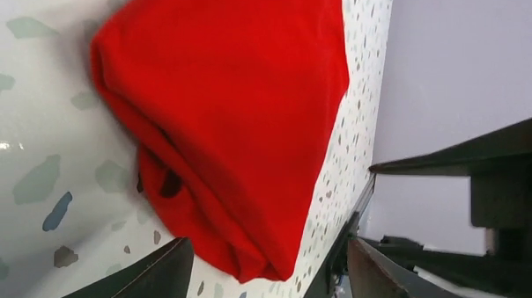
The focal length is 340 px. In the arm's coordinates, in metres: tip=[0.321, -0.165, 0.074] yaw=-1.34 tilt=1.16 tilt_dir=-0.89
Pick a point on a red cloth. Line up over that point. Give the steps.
Red cloth: pixel (220, 67)
Where the gripper would land: (164, 213)
Gap right in the image ~ 0.041 m
Gap up in the image ~ 0.066 m
Image right, in the arm's axes = (cos(yaw), sin(yaw)) = (cos(-1.34), sin(-1.34)) = (0.229, -0.973)
Image up, in the arm's axes = (-sin(yaw), cos(yaw)) = (0.973, 0.229)
Move = gap right * image right + gap up * image up = 0.041 * (0.229, -0.973) + 0.066 * (0.973, 0.229) = (0.074, -0.025) m
Goal = tip + move = (0.321, -0.165) + (0.074, -0.025) = (0.395, -0.190) m
Distance to move = sqrt(0.074**2 + (-0.025)**2) = 0.078 m
Lined up before moving (within 0.02 m)? 0.078 >= 0.02, so no
